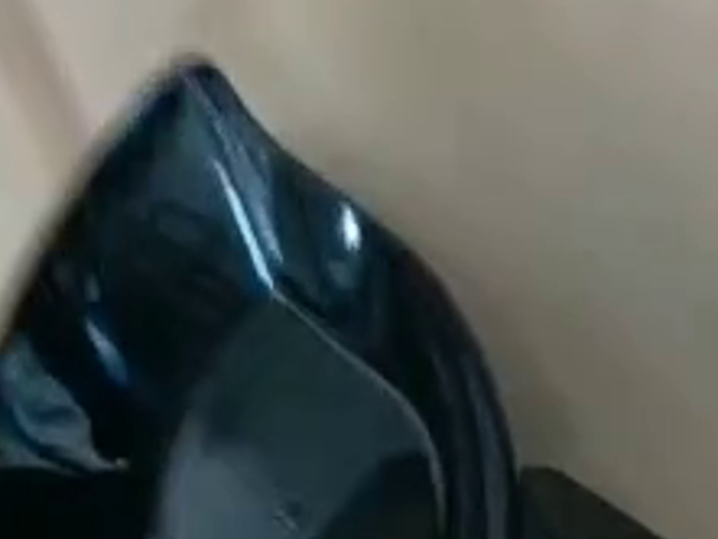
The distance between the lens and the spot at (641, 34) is 12.5 cm.
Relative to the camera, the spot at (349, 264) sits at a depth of 12.5 cm.
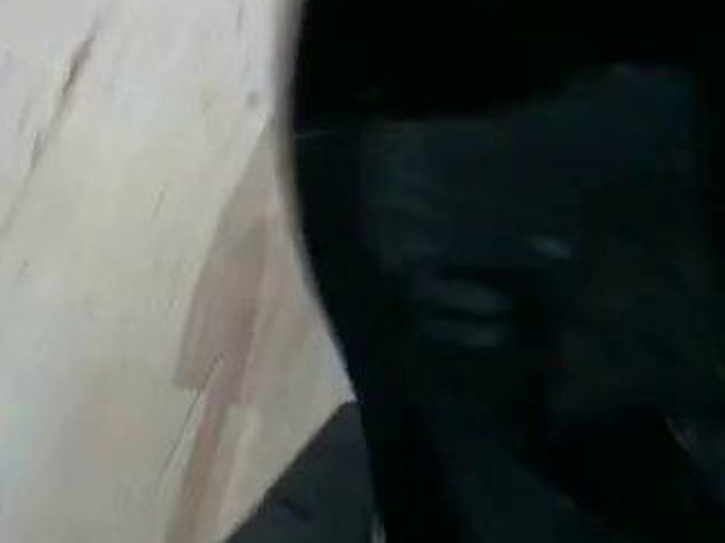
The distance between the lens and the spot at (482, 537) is 7.0 cm.
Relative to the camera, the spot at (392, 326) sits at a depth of 12.2 cm.
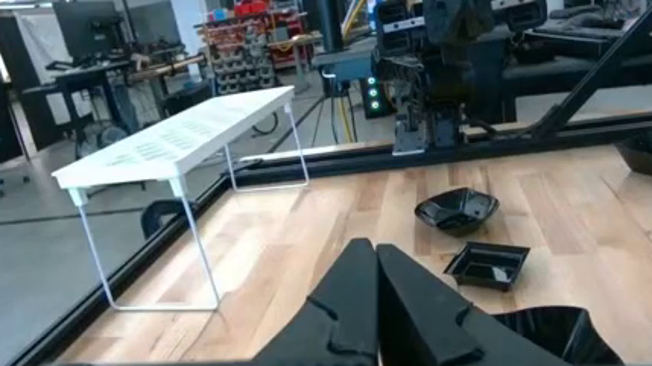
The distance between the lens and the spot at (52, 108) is 460.3 cm.
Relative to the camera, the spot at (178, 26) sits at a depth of 429.8 cm.
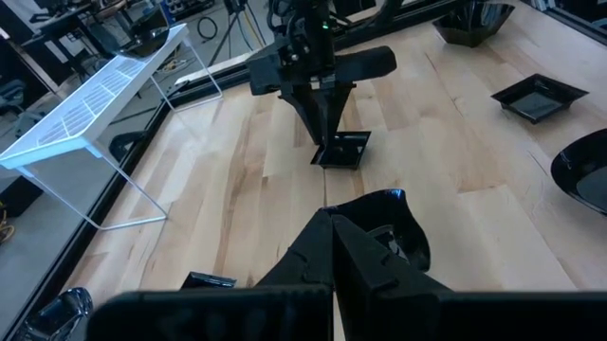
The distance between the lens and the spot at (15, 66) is 376.6 cm.
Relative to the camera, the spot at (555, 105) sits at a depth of 33.1 cm.
